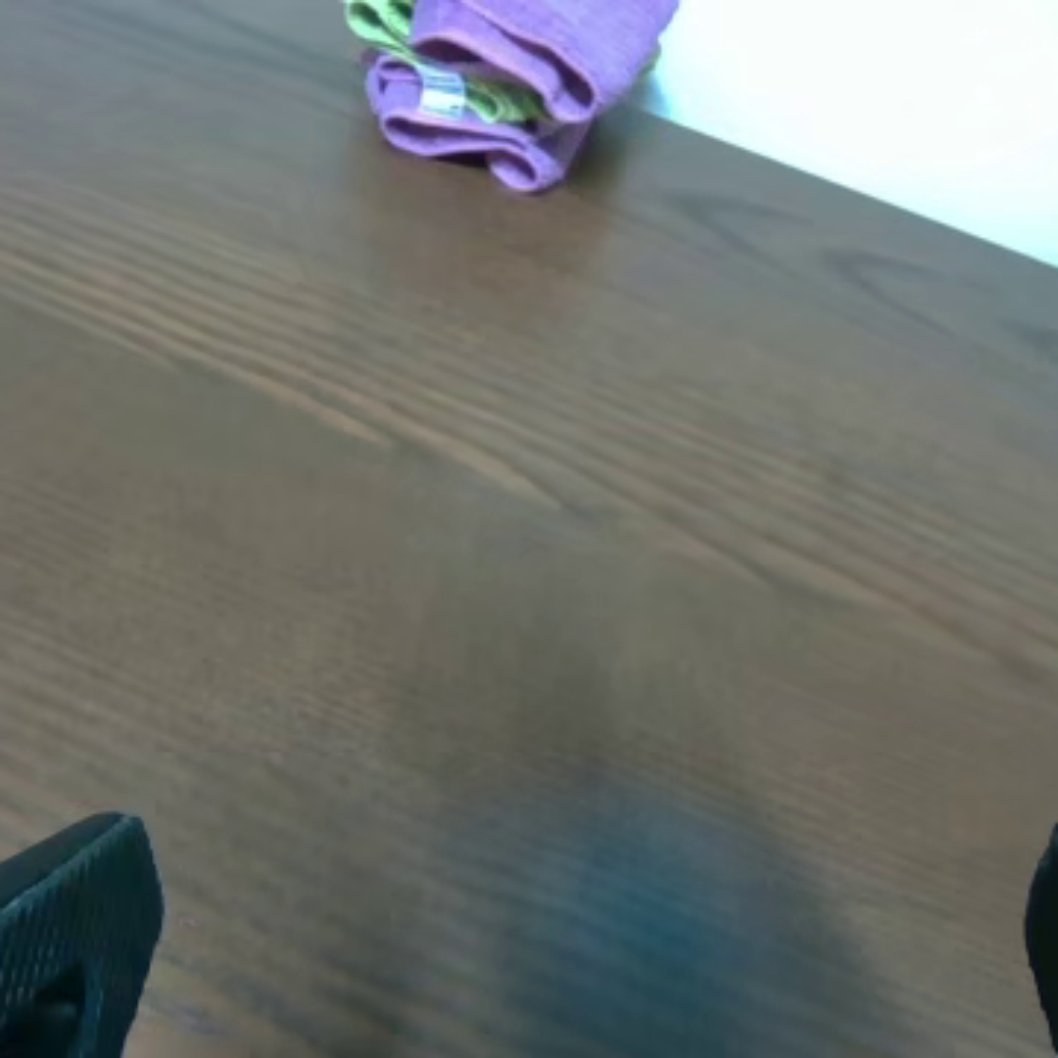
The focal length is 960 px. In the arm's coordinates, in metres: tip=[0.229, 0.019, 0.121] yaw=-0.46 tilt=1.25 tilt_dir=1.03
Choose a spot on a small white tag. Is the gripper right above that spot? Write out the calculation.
Small white tag: at (445, 92)
Going straight down, the gripper lands: below the image
Error right in the image ≈ -0.046 m
Error up in the image ≈ 0.410 m
Image right, in the arm's axes = (cos(yaw), sin(yaw)) = (cos(-0.46), sin(-0.46)) = (0.896, -0.444)
Image up, in the arm's axes = (-sin(yaw), cos(yaw)) = (0.444, 0.896)
Move = error right × image right + error up × image up = -0.046 × (0.896, -0.444) + 0.410 × (0.444, 0.896) = (0.141, 0.388) m
Goal = tip + move = (0.229, 0.019) + (0.141, 0.388) = (0.370, 0.407) m
Length of the move = √(0.141² + 0.388²) = 0.413 m
Lined up (within 0.02 m)? 0.413 ≥ 0.02, so no
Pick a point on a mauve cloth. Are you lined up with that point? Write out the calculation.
Mauve cloth: at (574, 45)
Going straight down, the gripper lands: below the image
Error right in the image ≈ 0.005 m
Error up in the image ≈ 0.397 m
Image right, in the arm's axes = (cos(yaw), sin(yaw)) = (cos(-0.46), sin(-0.46)) = (0.896, -0.444)
Image up, in the arm's axes = (-sin(yaw), cos(yaw)) = (0.444, 0.896)
Move = error right × image right + error up × image up = 0.005 × (0.896, -0.444) + 0.397 × (0.444, 0.896) = (0.181, 0.353) m
Goal = tip + move = (0.229, 0.019) + (0.181, 0.353) = (0.410, 0.372) m
Length of the move = √(0.181² + 0.353²) = 0.397 m
Lined up (within 0.02 m)? 0.397 ≥ 0.02, so no
